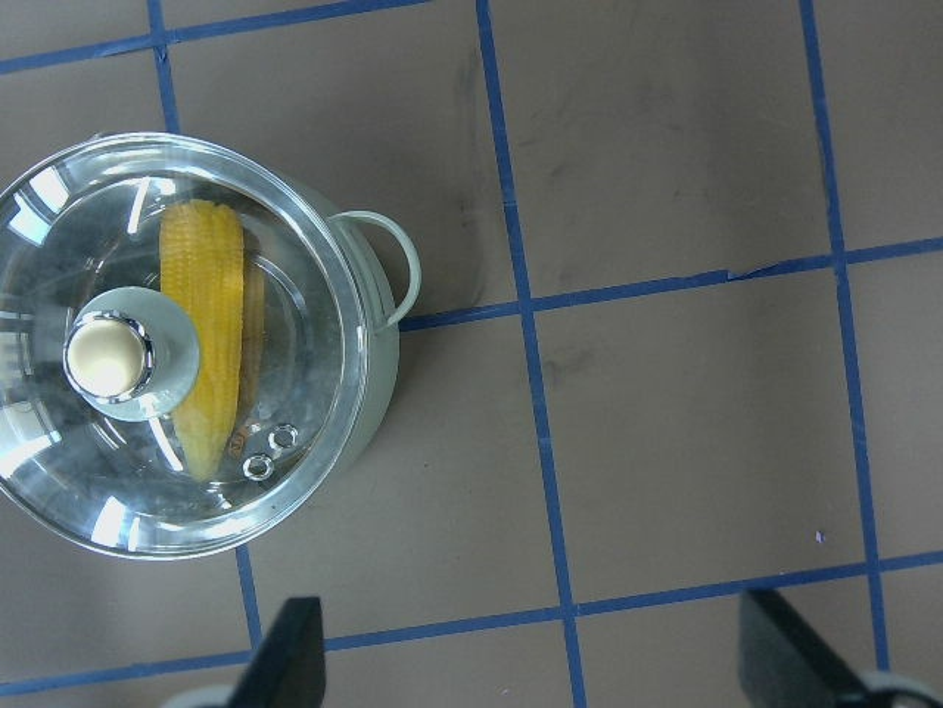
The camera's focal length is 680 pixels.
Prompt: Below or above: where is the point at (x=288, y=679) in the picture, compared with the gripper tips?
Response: below

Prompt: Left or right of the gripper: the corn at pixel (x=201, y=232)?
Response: left

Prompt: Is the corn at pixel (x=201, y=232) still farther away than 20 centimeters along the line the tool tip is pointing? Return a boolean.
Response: true

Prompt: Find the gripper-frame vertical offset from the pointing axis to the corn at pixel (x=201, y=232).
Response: 10.9 centimeters up

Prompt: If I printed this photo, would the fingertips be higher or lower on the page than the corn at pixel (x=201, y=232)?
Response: lower

